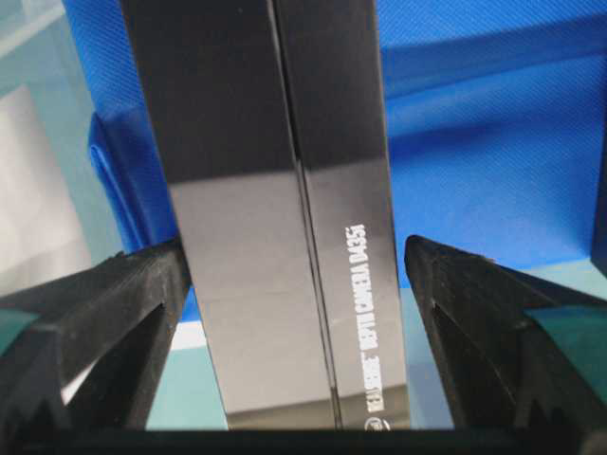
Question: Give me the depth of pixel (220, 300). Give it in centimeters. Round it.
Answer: It's about 15 centimeters away.

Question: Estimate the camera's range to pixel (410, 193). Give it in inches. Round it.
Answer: Approximately 10 inches.

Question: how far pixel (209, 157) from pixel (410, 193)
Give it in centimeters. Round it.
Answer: ~13 centimeters

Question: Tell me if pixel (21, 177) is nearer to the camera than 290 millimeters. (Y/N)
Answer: Y

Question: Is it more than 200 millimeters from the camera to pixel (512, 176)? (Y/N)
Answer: Y

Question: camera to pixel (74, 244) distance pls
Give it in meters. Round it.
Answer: It's roughly 0.18 meters from the lens.

